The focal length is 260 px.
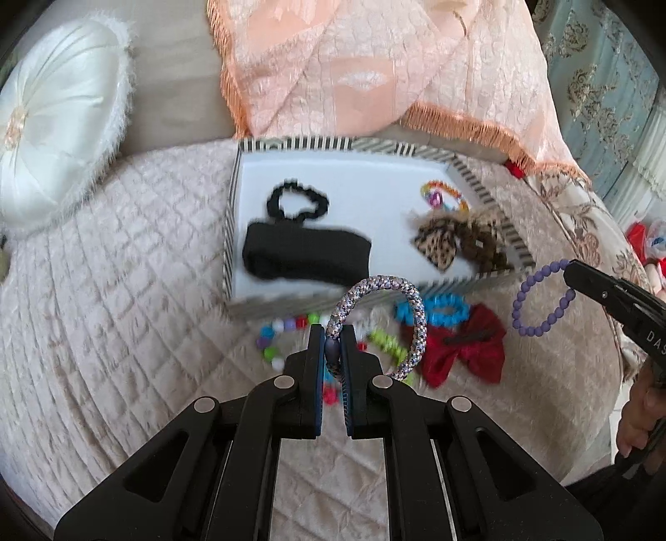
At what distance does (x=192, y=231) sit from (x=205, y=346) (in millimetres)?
128

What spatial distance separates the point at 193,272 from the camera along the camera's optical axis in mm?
211

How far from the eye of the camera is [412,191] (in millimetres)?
320

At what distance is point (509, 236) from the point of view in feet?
0.892

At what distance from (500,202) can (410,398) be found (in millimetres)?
430

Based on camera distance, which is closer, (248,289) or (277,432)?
(277,432)

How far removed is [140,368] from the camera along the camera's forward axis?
0.153m

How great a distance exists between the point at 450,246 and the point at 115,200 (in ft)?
1.413

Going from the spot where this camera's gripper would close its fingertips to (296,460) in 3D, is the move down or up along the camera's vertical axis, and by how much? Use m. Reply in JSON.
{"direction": "down", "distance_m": 0.089}

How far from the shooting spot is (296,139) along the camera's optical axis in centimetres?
29.8

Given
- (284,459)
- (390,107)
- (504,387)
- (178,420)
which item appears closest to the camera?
(178,420)

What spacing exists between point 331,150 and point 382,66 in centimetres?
17.7

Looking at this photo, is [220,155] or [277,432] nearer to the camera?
[277,432]

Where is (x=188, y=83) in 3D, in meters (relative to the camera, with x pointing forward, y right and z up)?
(0.291, -0.234, 0.314)

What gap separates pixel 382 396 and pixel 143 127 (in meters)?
0.529

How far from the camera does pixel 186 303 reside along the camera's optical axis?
0.632ft

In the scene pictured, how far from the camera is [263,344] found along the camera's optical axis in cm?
17.9

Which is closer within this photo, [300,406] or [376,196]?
[300,406]

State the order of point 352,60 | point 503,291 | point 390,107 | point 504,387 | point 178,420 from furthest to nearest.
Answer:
point 390,107 > point 352,60 > point 503,291 > point 504,387 > point 178,420

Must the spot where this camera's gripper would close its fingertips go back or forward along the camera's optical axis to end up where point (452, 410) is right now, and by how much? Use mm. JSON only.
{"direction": "back", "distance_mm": 67}

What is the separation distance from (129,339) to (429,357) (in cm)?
24.6

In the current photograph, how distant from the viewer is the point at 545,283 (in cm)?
27.1

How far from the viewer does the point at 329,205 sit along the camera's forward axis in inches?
10.89

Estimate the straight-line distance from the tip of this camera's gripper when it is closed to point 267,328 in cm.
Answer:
7.1

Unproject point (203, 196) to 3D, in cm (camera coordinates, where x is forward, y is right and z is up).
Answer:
(27.0, -15.0, 9.1)

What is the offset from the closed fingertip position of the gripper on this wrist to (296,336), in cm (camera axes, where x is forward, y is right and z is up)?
(6.0, -2.5, -1.4)

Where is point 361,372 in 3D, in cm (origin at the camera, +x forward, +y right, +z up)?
(8.6, 1.1, -3.5)
